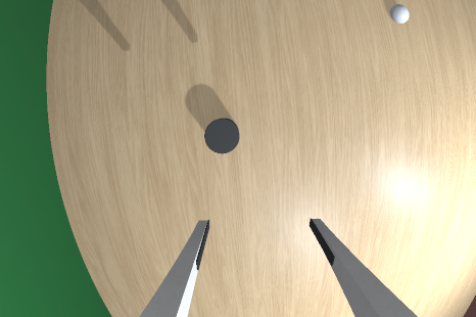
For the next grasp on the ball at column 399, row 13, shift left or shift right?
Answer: right
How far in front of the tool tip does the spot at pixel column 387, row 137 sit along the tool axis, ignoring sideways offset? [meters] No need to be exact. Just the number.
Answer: 0.13
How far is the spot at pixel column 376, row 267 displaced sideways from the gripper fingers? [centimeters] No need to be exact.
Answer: 19 right
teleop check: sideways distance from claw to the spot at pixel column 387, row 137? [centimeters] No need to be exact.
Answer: 17 right
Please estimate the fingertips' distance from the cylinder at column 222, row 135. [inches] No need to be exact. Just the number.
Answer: 4
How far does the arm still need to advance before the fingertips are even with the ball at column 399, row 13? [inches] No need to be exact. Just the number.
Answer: 4
